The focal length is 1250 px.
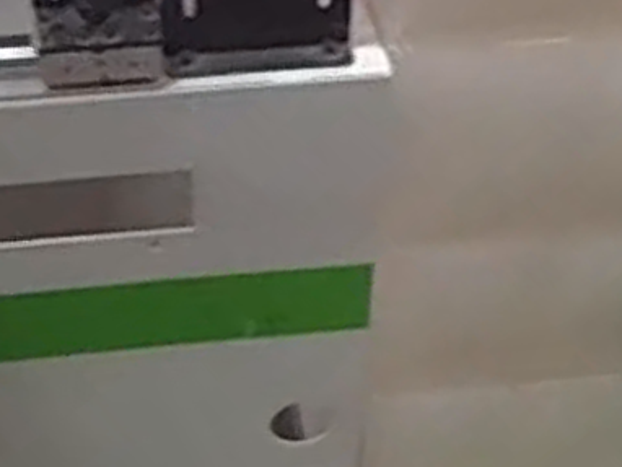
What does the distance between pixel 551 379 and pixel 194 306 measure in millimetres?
472

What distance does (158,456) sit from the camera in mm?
1480

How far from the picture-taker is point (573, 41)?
47.49 inches

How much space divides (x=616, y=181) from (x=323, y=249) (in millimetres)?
311

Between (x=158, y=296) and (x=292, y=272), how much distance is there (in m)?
0.145

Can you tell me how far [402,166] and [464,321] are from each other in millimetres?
246

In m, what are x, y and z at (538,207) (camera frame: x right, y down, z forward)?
(0.236, -0.027, 1.307)

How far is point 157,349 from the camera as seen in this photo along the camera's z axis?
137.0 cm

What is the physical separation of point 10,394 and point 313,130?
1.401 ft

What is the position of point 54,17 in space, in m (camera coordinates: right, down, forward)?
(-0.229, -0.193, 1.132)

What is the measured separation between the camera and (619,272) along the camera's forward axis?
4.574 ft

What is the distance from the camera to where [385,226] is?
130.7 cm

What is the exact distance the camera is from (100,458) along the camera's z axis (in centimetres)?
144.3

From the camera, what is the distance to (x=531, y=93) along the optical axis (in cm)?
122.6

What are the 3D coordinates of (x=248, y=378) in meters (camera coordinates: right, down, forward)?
(-0.072, 0.166, 1.426)

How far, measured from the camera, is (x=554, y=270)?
1382 millimetres

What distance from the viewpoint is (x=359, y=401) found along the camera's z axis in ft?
4.906

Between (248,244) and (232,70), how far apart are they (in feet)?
0.688
